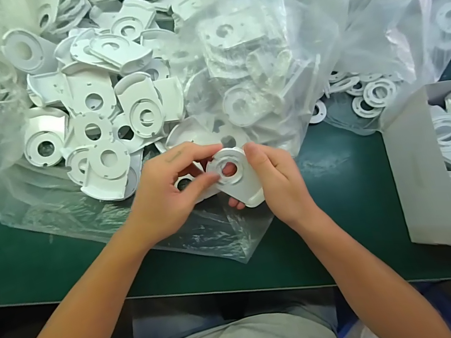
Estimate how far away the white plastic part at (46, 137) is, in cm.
36.1
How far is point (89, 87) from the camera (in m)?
0.34
